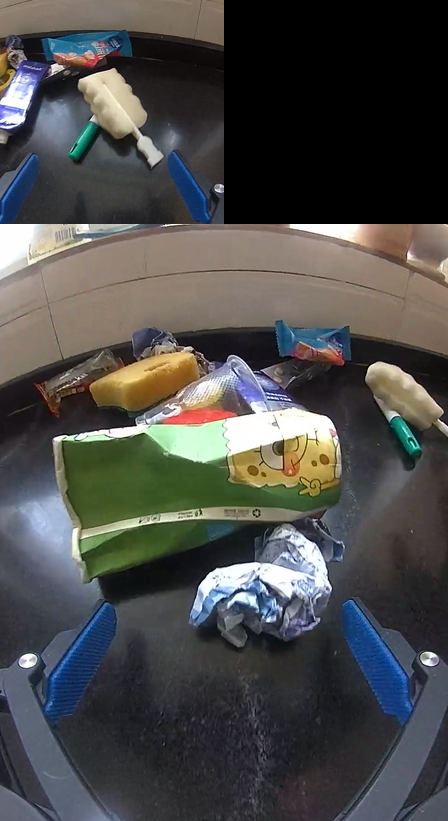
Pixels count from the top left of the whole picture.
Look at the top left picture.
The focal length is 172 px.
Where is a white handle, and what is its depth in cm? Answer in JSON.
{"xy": [114, 103], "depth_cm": 17.8}
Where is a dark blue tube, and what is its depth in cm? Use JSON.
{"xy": [20, 95], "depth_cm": 22.7}
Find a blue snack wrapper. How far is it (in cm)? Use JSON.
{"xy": [86, 48], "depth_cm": 24.6}
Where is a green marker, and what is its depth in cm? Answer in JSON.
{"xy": [83, 141], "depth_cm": 18.7}
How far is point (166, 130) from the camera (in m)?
0.20
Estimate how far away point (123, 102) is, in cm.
18.0
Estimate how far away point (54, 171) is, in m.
0.18
